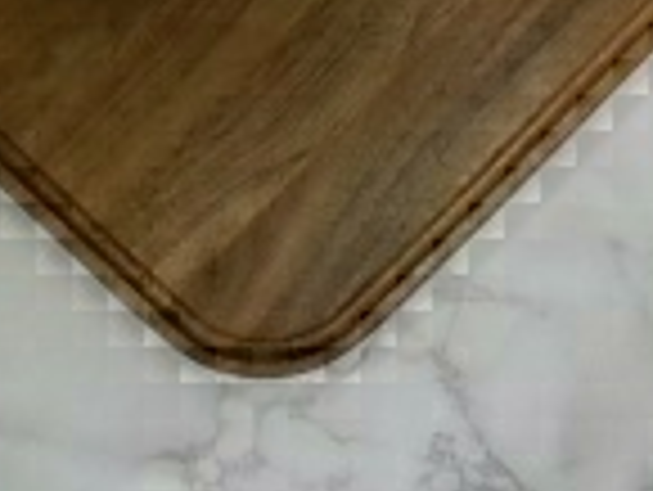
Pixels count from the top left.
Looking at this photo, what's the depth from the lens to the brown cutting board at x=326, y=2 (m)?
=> About 0.539 meters
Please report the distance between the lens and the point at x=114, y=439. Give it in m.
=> About 0.557 meters
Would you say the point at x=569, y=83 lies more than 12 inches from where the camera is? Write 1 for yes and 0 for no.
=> 1
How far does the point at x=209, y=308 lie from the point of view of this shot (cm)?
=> About 54.5 centimeters
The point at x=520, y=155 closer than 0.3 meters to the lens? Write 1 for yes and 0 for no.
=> 0
